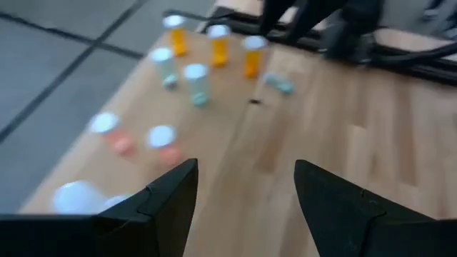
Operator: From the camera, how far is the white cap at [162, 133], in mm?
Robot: around 246 mm
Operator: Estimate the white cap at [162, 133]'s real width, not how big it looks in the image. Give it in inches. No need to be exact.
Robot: around 1 in
